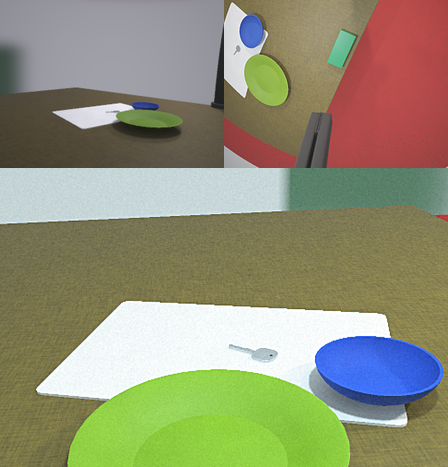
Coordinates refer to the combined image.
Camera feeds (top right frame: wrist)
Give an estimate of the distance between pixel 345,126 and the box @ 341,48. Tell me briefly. 160.3 cm or so.
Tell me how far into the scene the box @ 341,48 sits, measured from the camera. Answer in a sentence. That's 36.5 cm.
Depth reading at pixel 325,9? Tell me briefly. Depth: 33.6 cm.
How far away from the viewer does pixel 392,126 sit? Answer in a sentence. I'd estimate 172.8 cm.
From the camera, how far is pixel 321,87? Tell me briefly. 45.6 cm or so.
